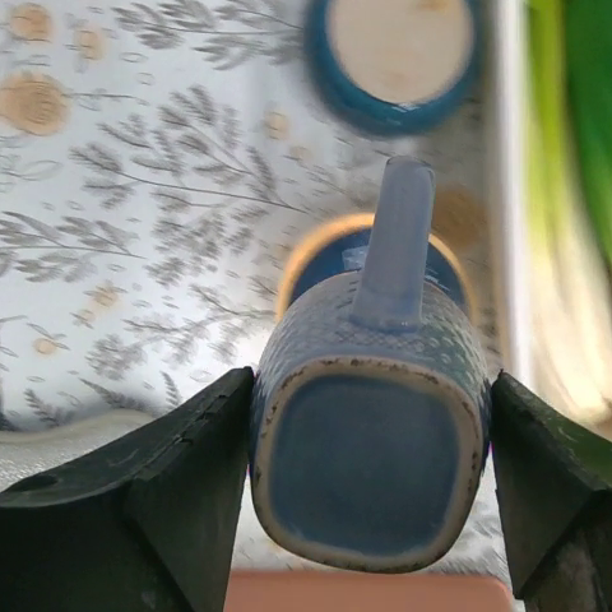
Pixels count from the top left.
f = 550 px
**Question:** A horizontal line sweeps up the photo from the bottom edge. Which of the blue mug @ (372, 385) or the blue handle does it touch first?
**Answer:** the blue mug

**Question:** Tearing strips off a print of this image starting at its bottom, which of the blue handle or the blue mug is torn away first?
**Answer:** the blue mug

